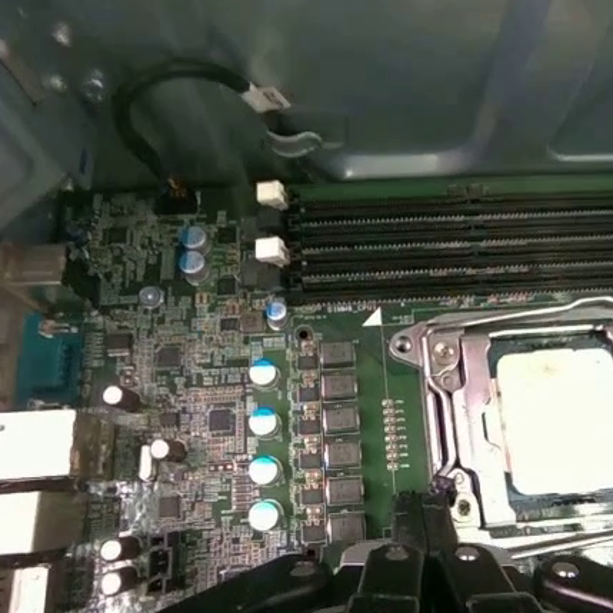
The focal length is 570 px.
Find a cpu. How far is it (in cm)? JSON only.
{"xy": [560, 425], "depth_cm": 17.6}
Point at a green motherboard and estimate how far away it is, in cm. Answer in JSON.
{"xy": [216, 373], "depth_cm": 18.2}
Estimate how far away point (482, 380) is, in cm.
18.0
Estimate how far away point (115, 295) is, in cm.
18.9
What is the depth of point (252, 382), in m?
0.182
